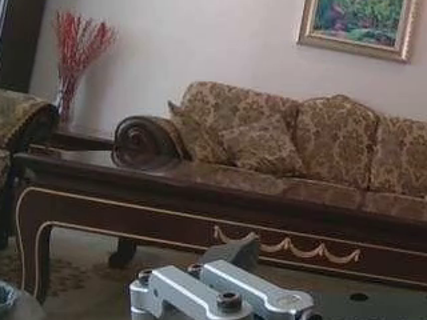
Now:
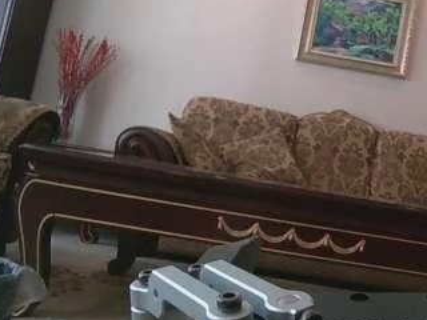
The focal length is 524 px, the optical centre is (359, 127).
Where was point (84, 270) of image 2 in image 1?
[85, 262]
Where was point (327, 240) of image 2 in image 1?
[322, 249]
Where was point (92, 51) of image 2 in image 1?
[91, 34]
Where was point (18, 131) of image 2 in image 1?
[15, 127]
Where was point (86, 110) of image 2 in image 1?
[86, 93]
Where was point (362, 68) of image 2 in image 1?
[363, 52]
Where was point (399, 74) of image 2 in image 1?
[401, 58]
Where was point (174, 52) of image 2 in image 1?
[173, 35]
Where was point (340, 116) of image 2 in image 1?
[341, 102]
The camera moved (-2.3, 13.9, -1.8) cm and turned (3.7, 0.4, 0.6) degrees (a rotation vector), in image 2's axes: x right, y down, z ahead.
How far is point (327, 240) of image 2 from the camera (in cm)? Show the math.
In image 1: (322, 249)
Lens distortion: small
With the camera's turn undone = (322, 249) rotated by (-3.7, -0.4, -0.6) degrees = (319, 286)
Disparity in y = 286 − 240 = 46 px
Pixels from centre = 286 − 127 = 159 px
Depth = (focal length × move down − pixels from centre × move ahead) / disparity = (524 × 13.9 − 159 × (-1.8)) / 46 = (7283.6 − (-286.2)) / 46 = 7569.8 / 46 = 164.6 cm
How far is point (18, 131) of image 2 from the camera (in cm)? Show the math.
In image 1: (15, 127)
Lens distortion: too large to triangulate
Depth ≈ 217.7 cm
